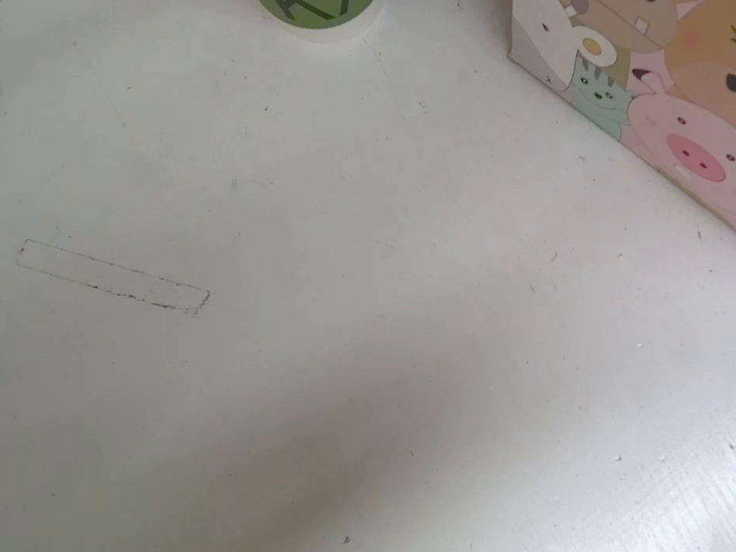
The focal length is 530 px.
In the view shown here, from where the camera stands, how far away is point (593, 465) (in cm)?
21.5

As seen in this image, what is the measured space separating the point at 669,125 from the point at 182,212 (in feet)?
0.741

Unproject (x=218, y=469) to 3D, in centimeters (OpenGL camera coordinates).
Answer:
(-6.2, -8.1, -25.4)

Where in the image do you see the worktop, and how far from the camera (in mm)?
(167, 404), 266 mm

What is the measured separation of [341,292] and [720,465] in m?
0.190

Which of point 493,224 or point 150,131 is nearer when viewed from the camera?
point 493,224

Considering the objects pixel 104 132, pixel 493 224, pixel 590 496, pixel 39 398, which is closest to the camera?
pixel 590 496

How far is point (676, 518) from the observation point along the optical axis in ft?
0.661

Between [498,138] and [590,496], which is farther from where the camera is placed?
[498,138]

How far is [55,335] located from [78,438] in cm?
4.6

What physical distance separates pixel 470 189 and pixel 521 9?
77 mm

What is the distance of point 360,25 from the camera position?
10.90 inches

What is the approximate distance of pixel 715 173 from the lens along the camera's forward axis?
193mm

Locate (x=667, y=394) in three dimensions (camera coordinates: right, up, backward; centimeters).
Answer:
(13.6, -5.1, -21.2)

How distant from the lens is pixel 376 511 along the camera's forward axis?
23.4 cm

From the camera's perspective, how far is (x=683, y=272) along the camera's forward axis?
220mm

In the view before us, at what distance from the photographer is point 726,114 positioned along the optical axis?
16.5 centimetres

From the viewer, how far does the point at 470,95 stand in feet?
0.860
